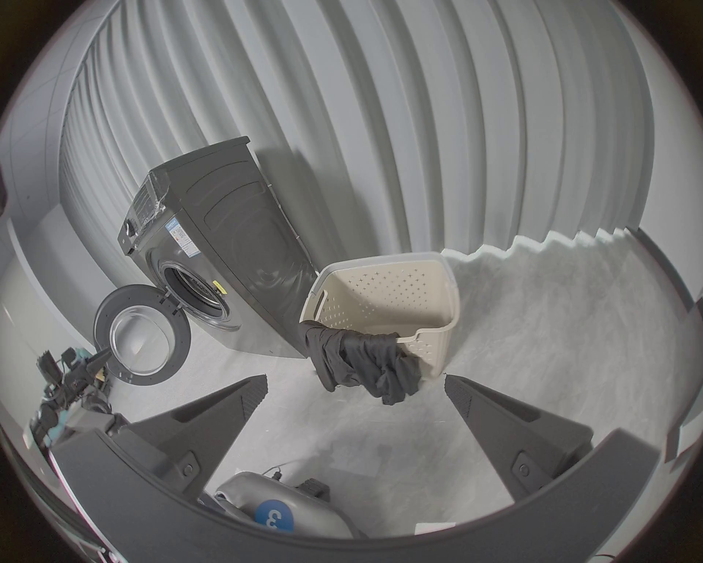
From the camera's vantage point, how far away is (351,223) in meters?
0.921

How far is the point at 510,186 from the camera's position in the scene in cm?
62.1

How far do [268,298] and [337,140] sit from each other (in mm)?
702

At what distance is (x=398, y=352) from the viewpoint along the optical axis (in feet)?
1.317

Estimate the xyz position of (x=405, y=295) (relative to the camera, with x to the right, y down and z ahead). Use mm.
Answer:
(182, 53, 645)

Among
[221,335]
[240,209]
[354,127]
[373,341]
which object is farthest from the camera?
[221,335]

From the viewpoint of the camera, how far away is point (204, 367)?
3.122 feet

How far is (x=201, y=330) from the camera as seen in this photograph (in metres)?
1.246

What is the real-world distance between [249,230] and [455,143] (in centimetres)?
82.5

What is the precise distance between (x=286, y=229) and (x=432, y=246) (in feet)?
2.280

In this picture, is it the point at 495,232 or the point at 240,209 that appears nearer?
the point at 240,209

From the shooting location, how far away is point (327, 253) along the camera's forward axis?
104.0 centimetres

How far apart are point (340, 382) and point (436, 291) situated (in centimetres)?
40.7

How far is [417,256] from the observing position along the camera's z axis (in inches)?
20.92

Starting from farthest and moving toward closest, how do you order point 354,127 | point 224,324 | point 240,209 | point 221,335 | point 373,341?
point 221,335
point 224,324
point 354,127
point 240,209
point 373,341

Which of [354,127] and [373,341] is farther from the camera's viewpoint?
[354,127]

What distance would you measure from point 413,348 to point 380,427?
33.9 cm

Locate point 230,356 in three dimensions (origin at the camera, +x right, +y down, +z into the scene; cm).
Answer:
(-72.8, 45.1, 96.1)

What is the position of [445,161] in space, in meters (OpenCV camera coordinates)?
(0.383, -0.493, 0.658)

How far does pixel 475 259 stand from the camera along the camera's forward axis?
891 mm

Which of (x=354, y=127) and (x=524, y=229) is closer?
(x=354, y=127)

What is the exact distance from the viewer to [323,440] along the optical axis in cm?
53.1

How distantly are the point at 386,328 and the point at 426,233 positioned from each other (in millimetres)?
488
